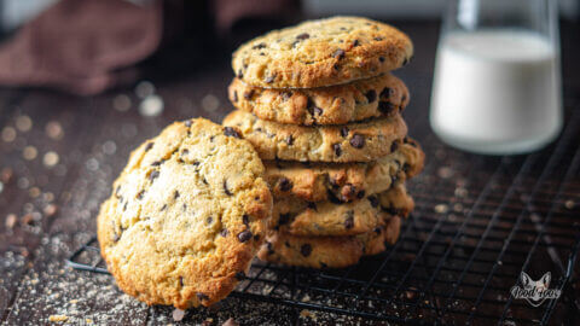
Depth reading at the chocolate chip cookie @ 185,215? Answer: Approx. 0.405 metres.
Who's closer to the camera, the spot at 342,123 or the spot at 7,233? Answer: The spot at 342,123.
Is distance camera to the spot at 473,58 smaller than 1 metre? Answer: Yes.
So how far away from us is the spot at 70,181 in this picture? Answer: Approx. 0.552 metres.
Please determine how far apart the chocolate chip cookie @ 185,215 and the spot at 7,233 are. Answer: Approx. 0.135 metres.
